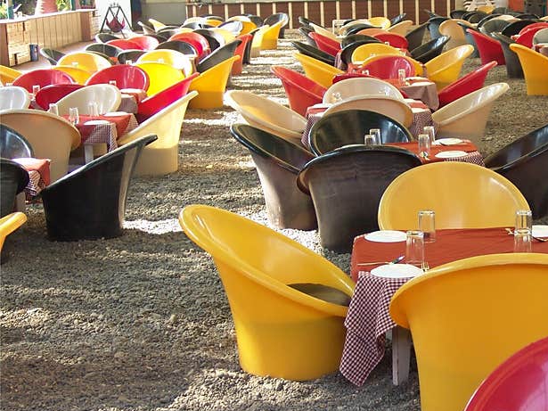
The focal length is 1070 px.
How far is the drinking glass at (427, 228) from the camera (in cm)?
404.3
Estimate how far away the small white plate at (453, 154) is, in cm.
618.6
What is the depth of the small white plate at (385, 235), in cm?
427.7
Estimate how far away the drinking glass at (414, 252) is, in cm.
385.0
